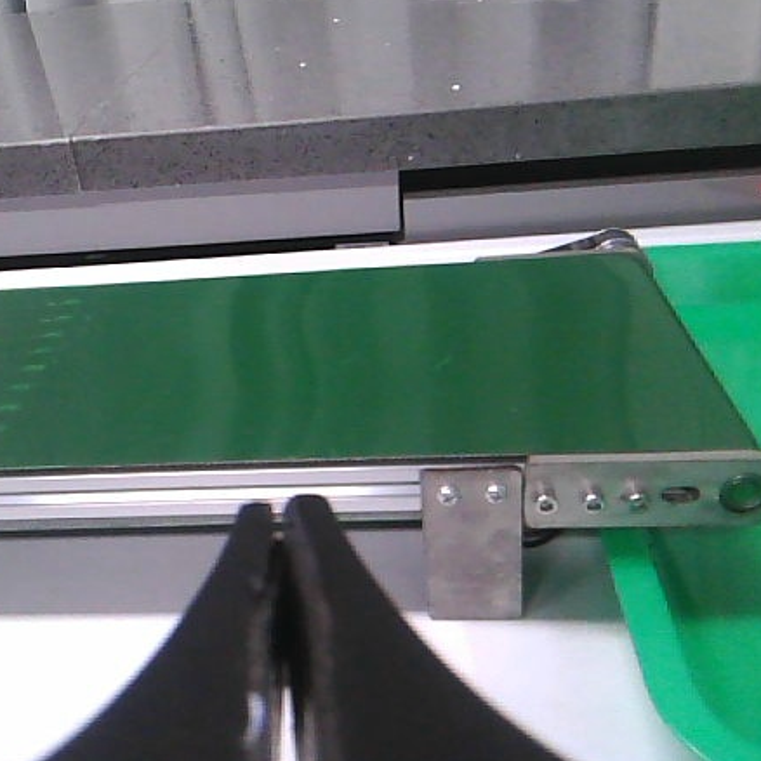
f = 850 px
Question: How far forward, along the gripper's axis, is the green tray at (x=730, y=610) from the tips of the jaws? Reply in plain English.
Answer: Around 153 millimetres forward.

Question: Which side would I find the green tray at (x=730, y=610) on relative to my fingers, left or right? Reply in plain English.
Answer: Right, that's it.

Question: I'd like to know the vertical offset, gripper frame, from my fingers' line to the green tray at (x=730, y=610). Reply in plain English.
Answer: The green tray at (x=730, y=610) is 127 millimetres down.

